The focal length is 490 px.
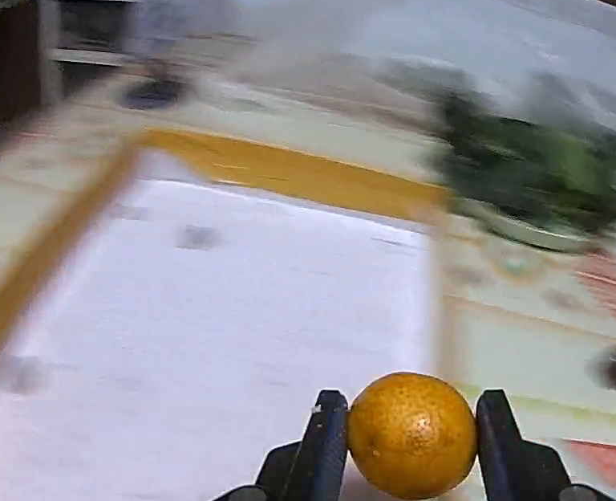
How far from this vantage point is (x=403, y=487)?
0.344ft

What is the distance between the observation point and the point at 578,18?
46.7 centimetres

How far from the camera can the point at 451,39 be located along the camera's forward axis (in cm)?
52.0

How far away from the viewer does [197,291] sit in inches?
11.27

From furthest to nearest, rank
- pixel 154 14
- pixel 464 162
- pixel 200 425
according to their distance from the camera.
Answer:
1. pixel 154 14
2. pixel 464 162
3. pixel 200 425

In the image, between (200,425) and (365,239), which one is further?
(365,239)

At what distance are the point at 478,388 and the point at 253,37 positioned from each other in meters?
0.627

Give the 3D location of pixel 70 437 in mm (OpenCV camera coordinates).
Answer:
(-117, 84, 202)

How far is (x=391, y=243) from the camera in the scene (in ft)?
1.116

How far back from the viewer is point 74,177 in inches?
14.57

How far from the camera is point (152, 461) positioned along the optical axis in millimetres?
201

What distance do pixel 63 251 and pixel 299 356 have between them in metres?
0.161

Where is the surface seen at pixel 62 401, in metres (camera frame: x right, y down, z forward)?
(-0.126, 0.071, 0.216)

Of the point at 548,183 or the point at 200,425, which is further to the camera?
the point at 548,183

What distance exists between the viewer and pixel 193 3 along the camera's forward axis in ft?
4.803

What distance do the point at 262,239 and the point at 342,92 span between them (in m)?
0.254

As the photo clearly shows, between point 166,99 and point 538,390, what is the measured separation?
44.3cm

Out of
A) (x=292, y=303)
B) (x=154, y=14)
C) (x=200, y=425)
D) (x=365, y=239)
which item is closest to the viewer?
(x=200, y=425)

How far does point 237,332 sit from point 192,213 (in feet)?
0.371

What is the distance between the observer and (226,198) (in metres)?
0.359

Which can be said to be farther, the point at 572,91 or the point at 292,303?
the point at 572,91

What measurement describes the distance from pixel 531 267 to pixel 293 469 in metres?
0.311

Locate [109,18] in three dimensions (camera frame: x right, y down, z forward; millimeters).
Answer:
(-618, -676, 1267)
